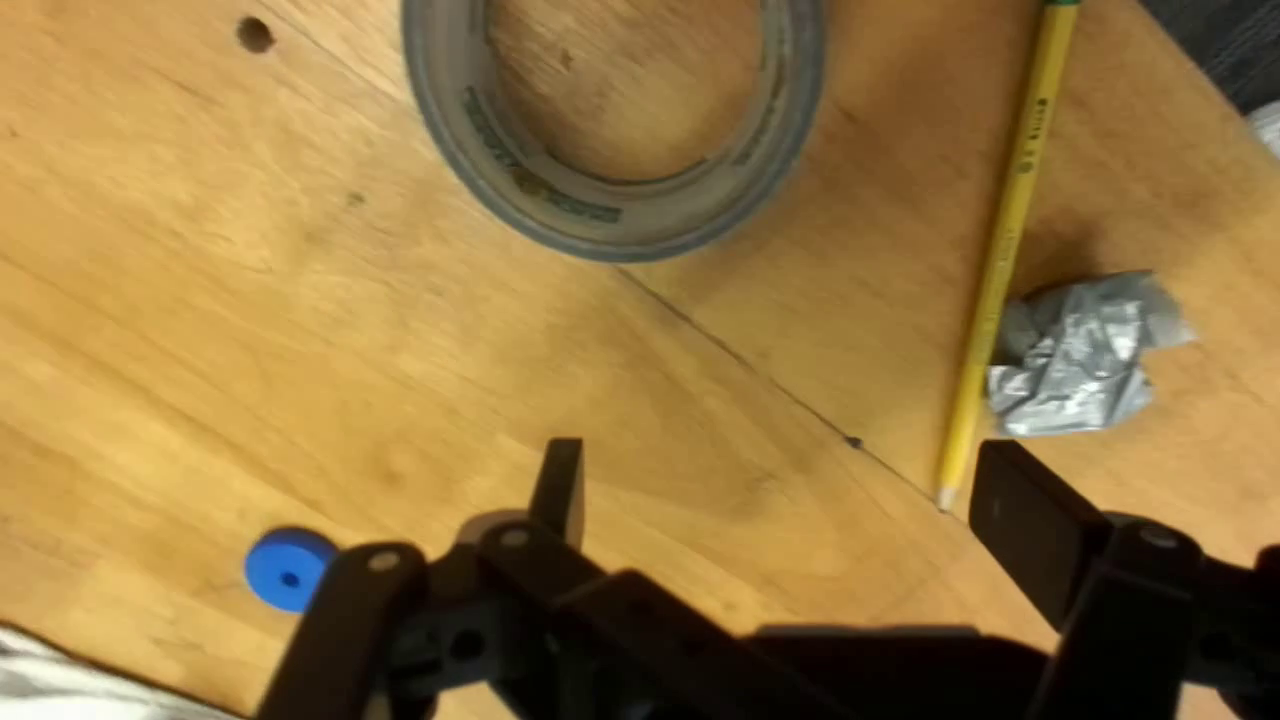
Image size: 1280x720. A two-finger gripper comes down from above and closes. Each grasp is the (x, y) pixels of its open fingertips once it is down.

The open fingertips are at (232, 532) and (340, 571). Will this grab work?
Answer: Yes

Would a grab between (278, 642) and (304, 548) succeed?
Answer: No

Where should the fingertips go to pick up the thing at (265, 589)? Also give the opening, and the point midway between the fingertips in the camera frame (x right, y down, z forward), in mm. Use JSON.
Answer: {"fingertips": [[226, 537], [338, 582]], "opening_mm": 46, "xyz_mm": [-144, 79, 294]}

